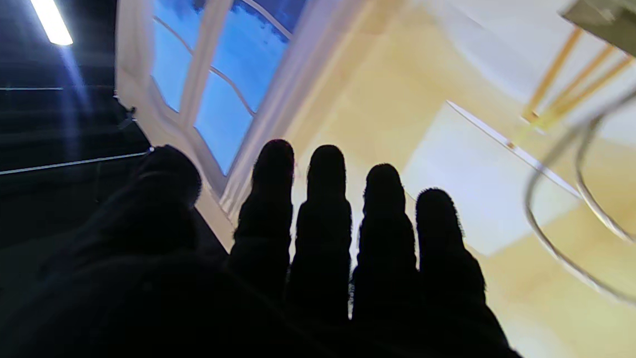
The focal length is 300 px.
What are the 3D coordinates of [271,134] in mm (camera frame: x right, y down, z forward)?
(-104, -100, 670)

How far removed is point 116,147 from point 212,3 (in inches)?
104.93

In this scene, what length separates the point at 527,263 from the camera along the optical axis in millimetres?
488

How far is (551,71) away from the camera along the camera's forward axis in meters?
0.43

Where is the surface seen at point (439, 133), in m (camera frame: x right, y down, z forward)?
(0.200, -0.076, 0.509)

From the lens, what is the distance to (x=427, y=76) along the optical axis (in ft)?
1.66

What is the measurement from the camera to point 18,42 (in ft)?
7.85

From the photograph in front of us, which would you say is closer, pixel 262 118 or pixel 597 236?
pixel 597 236

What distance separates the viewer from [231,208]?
2.448 feet

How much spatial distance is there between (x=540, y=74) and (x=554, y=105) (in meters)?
0.05

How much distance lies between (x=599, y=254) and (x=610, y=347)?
136 millimetres

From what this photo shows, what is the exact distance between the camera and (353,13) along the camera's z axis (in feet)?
1.77

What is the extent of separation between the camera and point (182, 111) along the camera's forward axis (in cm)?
81.5

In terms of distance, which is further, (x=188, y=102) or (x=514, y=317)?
(x=188, y=102)

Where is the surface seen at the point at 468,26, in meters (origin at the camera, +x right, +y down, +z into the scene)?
(0.234, -0.237, 0.470)

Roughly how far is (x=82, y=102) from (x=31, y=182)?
2.788 ft

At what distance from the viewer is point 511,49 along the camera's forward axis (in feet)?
1.48

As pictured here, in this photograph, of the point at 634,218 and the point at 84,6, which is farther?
the point at 84,6

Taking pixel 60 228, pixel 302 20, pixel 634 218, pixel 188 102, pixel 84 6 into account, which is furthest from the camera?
pixel 84 6

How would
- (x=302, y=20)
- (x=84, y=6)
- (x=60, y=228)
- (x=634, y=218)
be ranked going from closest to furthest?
(x=634, y=218), (x=302, y=20), (x=60, y=228), (x=84, y=6)

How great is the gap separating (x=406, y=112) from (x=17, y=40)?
3.46m

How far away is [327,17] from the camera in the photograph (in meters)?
0.56

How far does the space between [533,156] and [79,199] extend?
294.4 centimetres
